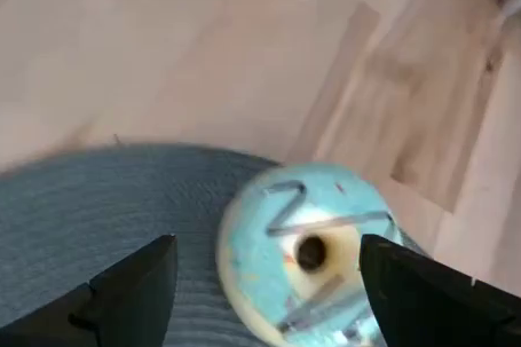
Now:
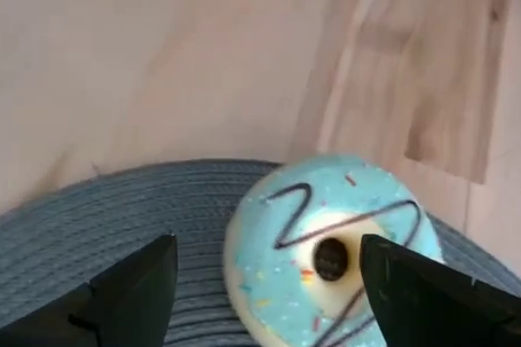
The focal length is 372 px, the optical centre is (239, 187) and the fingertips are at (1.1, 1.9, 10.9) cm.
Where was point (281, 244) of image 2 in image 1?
[271, 232]
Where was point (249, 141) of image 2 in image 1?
[254, 138]
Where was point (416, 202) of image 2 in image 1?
[392, 217]
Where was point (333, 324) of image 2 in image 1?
[303, 305]
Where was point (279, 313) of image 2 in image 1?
[259, 289]
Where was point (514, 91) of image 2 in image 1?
[494, 137]
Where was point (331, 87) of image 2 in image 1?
[336, 104]
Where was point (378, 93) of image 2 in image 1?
[377, 117]
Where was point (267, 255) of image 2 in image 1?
[258, 239]
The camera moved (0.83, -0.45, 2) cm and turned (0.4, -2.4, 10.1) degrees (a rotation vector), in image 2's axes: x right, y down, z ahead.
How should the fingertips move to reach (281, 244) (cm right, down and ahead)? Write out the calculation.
Same point in image 1: (271, 232)
Lens distortion: small
With the camera's turn undone = (271, 232) rotated by (-0.4, 2.4, -10.1) degrees = (294, 227)
Disparity in y = 227 - 244 = -17 px
Pixels from centre = 227 - 187 = 40 px
Depth = (focal length * move down - pixels from centre * move ahead) / disparity = (372 * (-0.45) - 40 * 2) / (-17) = (-167.4 - 80) / (-17) = -247.4 / (-17) = 14.6 cm
Right of the camera = (x - centre x) * depth / focal length = (281 - 239) * 14.6 / 372 = 1.6 cm
Down from the camera = (y - centre y) * depth / focal length = (244 - 187) * 14.6 / 372 = 2.2 cm
Offset = (right, down, depth) - fingertips = (1.6, 2.2, 14.6) - (1.1, 1.9, 10.9) = (0.5, 0.3, 3.7) cm
If I closed now, would that point be between the fingertips? no
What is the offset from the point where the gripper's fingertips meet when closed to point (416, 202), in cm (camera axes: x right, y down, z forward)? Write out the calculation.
Same point in image 1: (392, 217)
Lens distortion: small
With the camera's turn undone = (392, 217) rotated by (-0.4, 2.4, -10.1) degrees = (414, 191)
Disparity in y = 191 - 202 = -11 px
Pixels from centre = 191 - 187 = 4 px
Depth = (focal length * move down - pixels from centre * move ahead) / disparity = (372 * (-0.45) - 4 * 2) / (-11) = (-167.4 - 8) / (-11) = -175.4 / (-11) = 15.9 cm
Right of the camera = (x - centre x) * depth / focal length = (416 - 239) * 15.9 / 372 = 7.6 cm
Down from the camera = (y - centre y) * depth / focal length = (202 - 187) * 15.9 / 372 = 0.6 cm
Offset = (right, down, depth) - fingertips = (7.6, 0.6, 15.9) - (1.1, 1.9, 10.9) = (6.5, -1.3, 5.0) cm
If I closed now, would that point be between the fingertips? no
